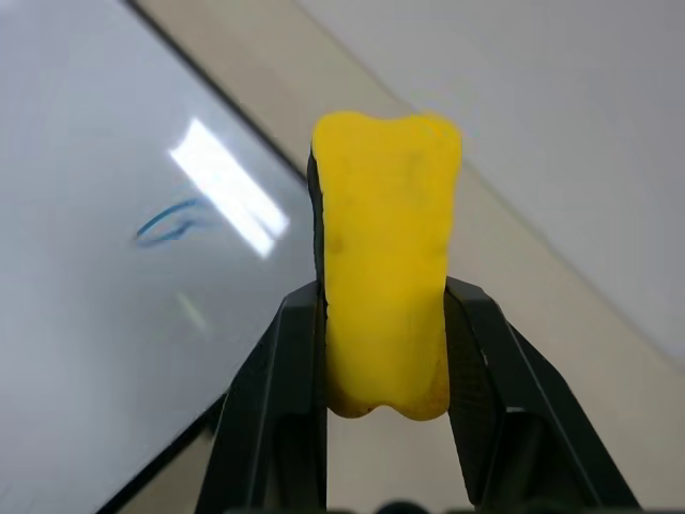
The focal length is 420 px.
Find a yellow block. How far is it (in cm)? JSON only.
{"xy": [389, 171], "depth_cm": 9.4}
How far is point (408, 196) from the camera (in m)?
0.093
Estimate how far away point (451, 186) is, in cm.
9.6
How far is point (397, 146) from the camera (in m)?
0.095
